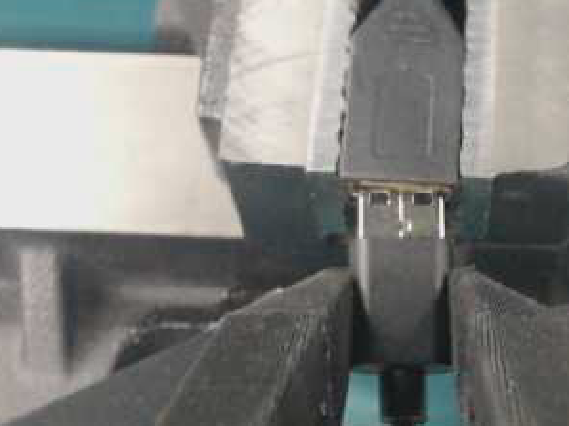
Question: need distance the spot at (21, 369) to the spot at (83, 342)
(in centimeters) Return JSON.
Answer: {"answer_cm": 1.1}

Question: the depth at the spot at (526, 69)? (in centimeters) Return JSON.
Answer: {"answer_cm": 18.1}

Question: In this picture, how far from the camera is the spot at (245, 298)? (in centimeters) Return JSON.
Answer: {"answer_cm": 21.0}

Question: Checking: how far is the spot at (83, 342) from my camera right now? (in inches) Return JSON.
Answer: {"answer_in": 8.2}

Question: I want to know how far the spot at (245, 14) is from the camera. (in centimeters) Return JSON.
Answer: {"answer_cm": 18.5}

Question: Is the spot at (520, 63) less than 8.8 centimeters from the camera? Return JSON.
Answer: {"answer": false}

